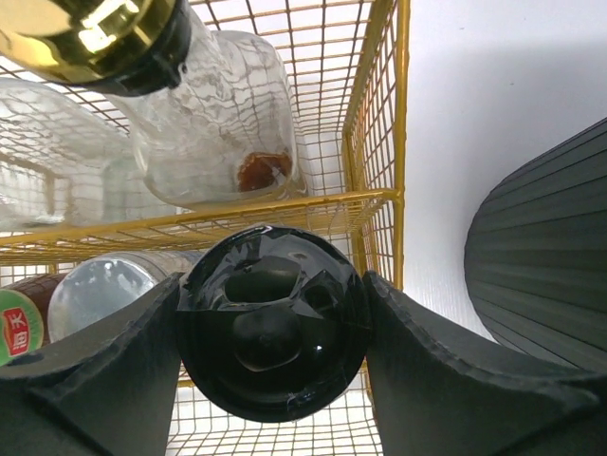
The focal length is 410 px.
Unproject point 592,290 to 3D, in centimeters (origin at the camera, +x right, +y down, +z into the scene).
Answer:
(11.5, 2.5, 16.9)

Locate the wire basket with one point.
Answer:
[370, 114]

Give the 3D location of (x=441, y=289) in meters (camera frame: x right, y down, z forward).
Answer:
(0.115, 0.052, 0.351)

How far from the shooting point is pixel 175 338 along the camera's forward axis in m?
0.12

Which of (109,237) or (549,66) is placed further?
(549,66)

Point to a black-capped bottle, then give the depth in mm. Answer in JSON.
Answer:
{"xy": [273, 323], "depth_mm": 121}

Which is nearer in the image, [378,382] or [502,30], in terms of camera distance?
[378,382]

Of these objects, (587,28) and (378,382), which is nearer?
(378,382)

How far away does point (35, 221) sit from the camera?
0.486ft

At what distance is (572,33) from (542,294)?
0.27 m

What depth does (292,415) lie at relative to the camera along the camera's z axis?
0.402 ft

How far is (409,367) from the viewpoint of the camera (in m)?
0.10

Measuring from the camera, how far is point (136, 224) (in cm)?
16.0

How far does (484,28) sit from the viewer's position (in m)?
0.36

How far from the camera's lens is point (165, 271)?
0.18 m

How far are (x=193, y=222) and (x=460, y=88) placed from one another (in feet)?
0.95

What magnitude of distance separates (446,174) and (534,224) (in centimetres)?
13.4

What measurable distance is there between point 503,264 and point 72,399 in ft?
0.86

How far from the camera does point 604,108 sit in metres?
0.35
